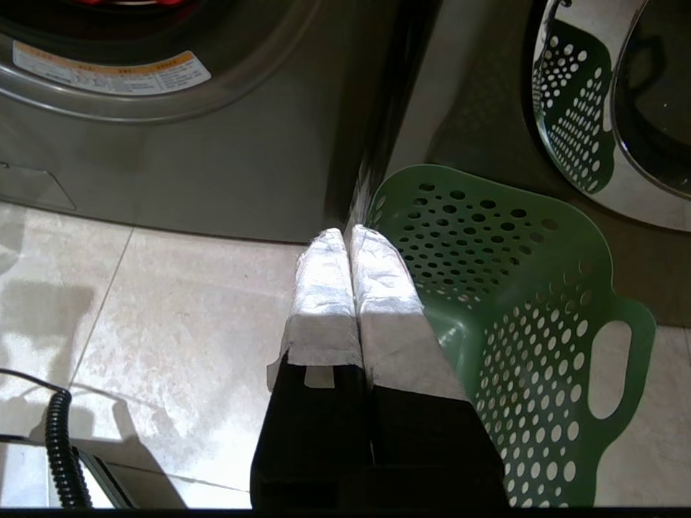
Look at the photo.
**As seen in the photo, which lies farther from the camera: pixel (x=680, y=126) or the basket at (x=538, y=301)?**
the basket at (x=538, y=301)

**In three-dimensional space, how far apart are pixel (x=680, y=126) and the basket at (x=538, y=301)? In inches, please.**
10.6 in

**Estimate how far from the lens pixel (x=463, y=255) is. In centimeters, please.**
70.0 cm

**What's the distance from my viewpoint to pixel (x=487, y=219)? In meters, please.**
0.624 m

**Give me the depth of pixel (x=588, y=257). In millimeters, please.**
572 mm

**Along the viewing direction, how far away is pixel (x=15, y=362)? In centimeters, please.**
69.8 cm

